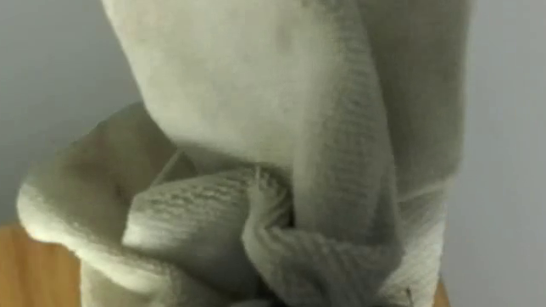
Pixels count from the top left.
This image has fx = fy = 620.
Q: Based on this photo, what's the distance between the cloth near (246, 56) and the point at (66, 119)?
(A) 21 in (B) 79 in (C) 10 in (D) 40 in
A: A
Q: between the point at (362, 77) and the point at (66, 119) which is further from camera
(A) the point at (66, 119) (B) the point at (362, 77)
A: A
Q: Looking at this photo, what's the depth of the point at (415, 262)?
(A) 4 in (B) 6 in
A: B
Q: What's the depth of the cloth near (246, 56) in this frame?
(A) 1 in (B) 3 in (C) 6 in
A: C
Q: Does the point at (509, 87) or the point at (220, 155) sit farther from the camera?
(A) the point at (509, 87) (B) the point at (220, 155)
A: A
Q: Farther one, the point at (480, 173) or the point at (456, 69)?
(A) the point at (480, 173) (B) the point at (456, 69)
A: A
